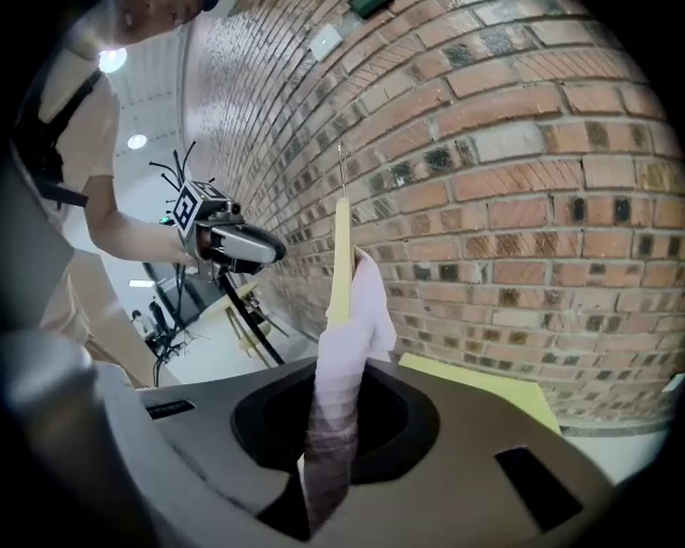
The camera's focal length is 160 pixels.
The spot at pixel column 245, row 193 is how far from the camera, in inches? Depth: 32.4 inches.
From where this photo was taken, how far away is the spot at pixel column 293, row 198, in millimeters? Roughly 537 millimeters.
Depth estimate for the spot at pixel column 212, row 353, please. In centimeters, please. Somewhere near 211.8 centimeters.
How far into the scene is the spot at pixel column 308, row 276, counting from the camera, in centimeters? It's roughly 77.6 centimeters from the lens.
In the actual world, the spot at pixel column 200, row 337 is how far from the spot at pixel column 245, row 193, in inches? About 150.6 inches apart.
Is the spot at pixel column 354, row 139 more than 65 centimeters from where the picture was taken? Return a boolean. False
